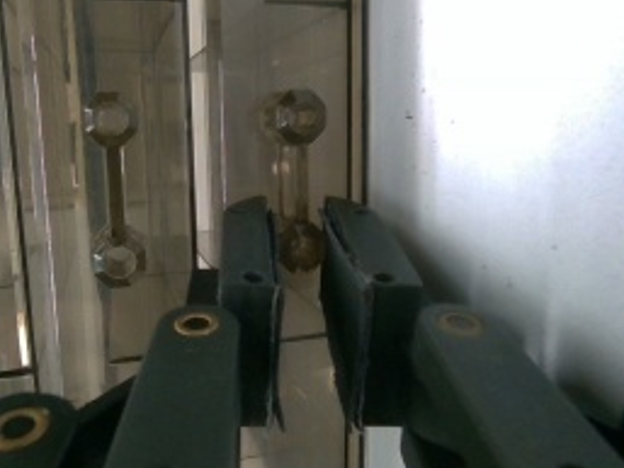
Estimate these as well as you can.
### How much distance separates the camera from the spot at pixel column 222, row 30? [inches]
about 3.5in

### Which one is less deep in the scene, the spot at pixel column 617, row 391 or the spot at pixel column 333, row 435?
the spot at pixel column 617, row 391

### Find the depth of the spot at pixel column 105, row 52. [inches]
about 3.2in

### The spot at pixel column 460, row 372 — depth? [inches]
about 2.4in

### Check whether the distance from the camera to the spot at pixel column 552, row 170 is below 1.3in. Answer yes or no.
no

